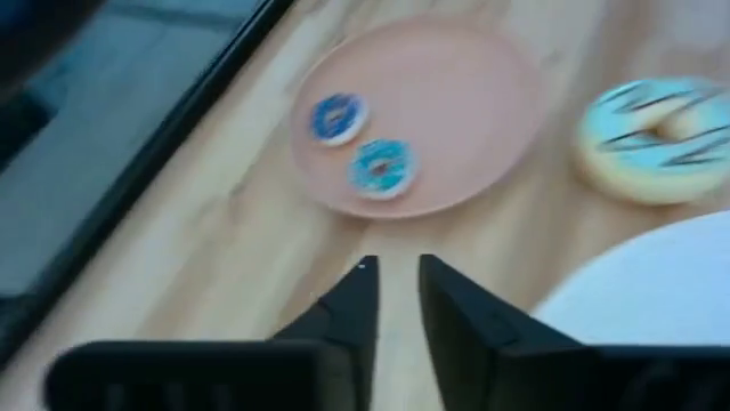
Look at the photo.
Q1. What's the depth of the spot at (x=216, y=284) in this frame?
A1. 11.0 inches

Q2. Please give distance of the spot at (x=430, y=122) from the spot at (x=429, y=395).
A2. 7.5 inches

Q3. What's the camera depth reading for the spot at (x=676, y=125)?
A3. 8.4 inches

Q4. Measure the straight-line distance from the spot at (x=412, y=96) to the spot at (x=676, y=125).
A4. 6.9 inches

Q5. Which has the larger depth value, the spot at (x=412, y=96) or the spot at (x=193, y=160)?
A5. the spot at (x=193, y=160)

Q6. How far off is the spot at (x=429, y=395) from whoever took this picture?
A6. 8.1 inches

